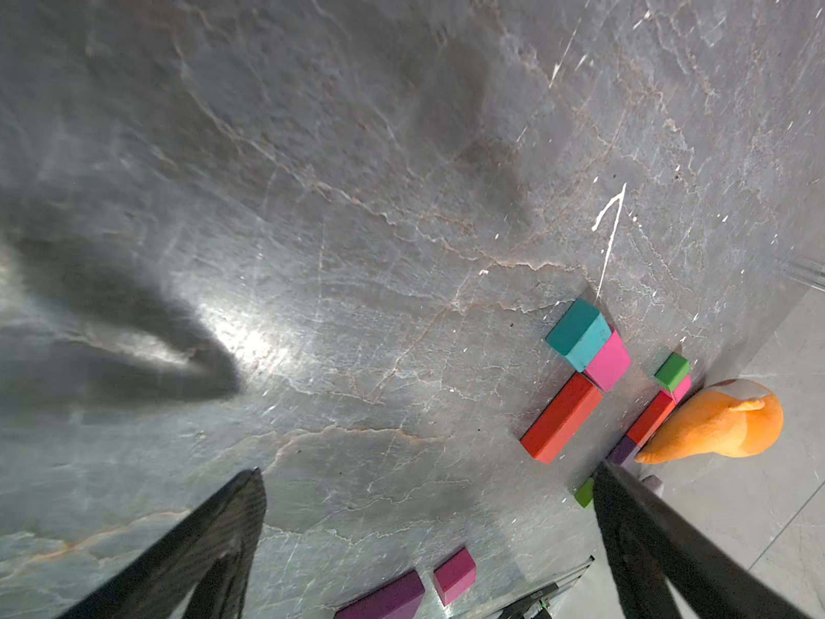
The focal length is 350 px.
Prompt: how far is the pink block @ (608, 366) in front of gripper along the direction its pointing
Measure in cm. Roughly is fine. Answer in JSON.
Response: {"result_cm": 11}

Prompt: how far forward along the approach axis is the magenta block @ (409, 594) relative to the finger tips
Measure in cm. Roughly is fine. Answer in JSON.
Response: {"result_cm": 6}

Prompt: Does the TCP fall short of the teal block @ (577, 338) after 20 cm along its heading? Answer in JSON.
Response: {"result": false}

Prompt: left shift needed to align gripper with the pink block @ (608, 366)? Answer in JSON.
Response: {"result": false}

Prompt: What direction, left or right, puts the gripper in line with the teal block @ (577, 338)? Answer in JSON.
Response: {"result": "right"}

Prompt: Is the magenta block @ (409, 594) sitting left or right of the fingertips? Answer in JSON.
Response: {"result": "left"}

